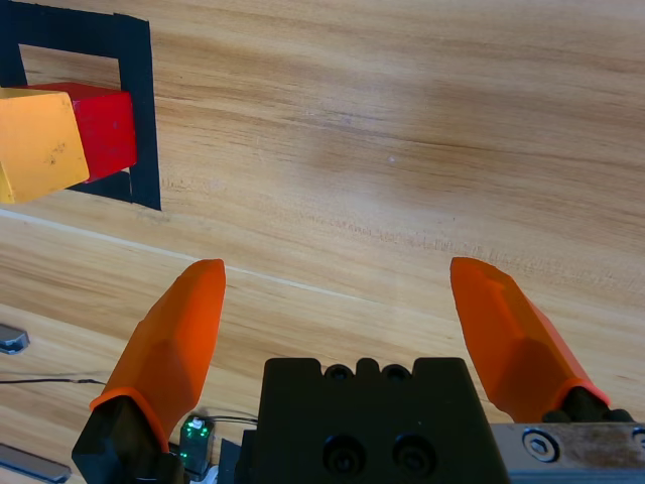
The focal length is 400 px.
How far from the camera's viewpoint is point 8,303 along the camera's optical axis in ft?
1.050

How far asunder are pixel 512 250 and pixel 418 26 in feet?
0.381

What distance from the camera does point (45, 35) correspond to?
209 mm

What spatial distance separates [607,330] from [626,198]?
75mm

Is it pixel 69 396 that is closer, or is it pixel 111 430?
pixel 111 430

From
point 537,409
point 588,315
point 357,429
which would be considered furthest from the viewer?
point 588,315

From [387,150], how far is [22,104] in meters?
0.157

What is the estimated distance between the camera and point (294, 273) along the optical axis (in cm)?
24.0

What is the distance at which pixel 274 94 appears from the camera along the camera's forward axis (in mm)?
194

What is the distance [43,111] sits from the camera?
164 millimetres

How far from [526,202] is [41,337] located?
14.83 inches

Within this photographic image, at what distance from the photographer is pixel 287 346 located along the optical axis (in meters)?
0.269

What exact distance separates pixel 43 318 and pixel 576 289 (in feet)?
1.241

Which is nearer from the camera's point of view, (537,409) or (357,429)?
(357,429)

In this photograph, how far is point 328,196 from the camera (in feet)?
0.696

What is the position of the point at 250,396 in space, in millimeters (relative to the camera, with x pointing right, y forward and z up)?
(-55, 301, -112)

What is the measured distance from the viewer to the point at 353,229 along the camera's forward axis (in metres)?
0.217

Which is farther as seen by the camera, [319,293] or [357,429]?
[319,293]

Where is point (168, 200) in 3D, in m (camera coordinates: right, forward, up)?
(-0.093, 0.238, 0.030)

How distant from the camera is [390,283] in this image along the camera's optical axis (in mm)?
227

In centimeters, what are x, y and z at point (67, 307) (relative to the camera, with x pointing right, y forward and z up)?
(-19.9, 30.5, -4.4)

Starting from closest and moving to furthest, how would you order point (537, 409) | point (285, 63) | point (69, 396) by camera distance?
point (537, 409), point (285, 63), point (69, 396)

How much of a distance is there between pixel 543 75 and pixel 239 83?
0.138m
